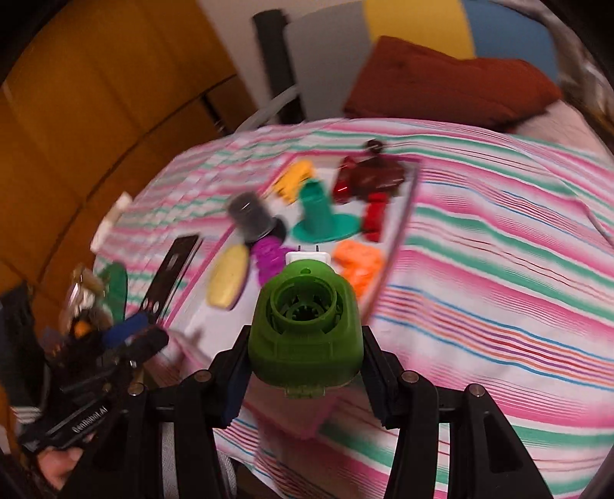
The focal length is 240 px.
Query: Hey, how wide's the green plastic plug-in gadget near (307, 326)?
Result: 1.8 inches
